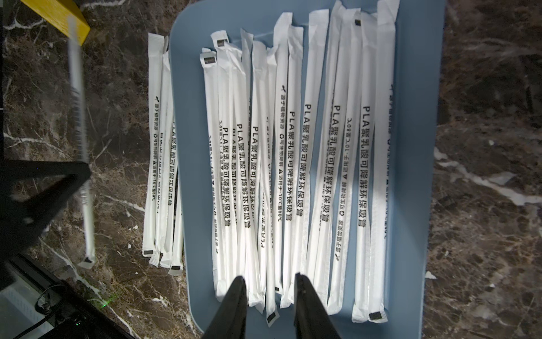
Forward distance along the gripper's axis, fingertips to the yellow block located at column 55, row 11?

215 millimetres

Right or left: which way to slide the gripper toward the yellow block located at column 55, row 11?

Left

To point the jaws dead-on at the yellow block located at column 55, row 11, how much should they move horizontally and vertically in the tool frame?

Left: 252 millimetres, up: 148 millimetres

